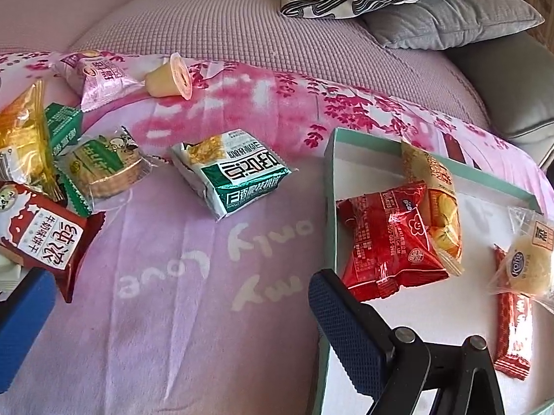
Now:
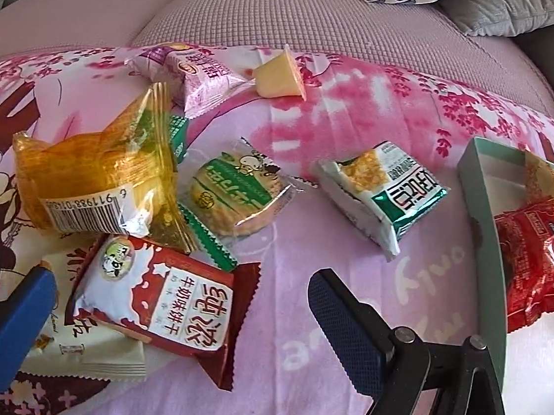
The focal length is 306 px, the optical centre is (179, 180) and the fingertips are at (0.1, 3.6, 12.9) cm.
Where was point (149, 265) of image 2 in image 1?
[26, 205]
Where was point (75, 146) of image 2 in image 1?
out of view
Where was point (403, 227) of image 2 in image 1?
[231, 194]
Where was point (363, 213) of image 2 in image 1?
[198, 182]
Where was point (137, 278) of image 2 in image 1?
[16, 211]
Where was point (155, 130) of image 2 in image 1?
[34, 111]
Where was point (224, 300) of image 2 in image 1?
[74, 234]
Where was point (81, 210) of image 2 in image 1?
out of view
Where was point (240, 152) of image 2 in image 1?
[114, 135]
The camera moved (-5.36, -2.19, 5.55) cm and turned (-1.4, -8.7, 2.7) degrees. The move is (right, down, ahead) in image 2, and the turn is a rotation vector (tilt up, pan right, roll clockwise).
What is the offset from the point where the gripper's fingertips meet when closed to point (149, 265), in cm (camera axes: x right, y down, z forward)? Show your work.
In image 1: (26, 205)
Lens distortion: too large to triangulate
Depth ≈ 12.6 cm
Right of the camera = (x - centre x) * depth / focal length = (149 - 179) * 12.6 / 306 = -1.2 cm
Down from the camera = (y - centre y) * depth / focal length = (265 - 180) * 12.6 / 306 = 3.5 cm
From the fingertips = (right, down, depth) - fingertips = (-1.2, 3.5, 12.6) - (0.1, 3.6, 12.9) = (-1.3, -0.1, -0.3) cm
Between the fingers? yes
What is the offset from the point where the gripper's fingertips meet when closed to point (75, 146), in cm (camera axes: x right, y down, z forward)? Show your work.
In image 1: out of view, so can't triangulate
Depth ≈ 12.3 cm
Right of the camera ≈ -4.4 cm
Down from the camera ≈ -1.4 cm
From the fingertips = (right, down, depth) - fingertips = (-4.4, -1.4, 12.3) - (0.1, 3.6, 12.9) = (-4.5, -5.0, -0.6) cm
Between the fingers? no
